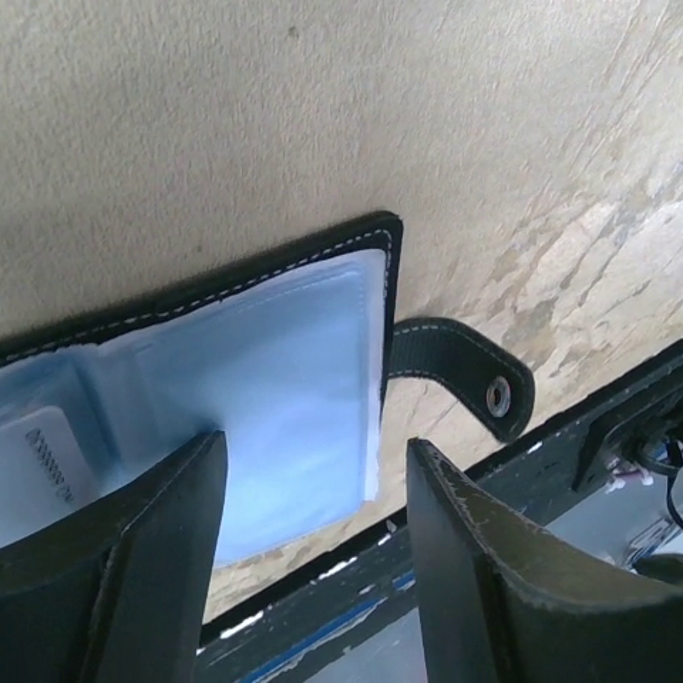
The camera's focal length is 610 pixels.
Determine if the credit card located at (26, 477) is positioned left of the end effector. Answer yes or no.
Yes.

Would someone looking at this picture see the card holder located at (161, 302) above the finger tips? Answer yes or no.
Yes.

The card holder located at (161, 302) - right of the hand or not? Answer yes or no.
No.

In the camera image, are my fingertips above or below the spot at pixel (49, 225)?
Below.

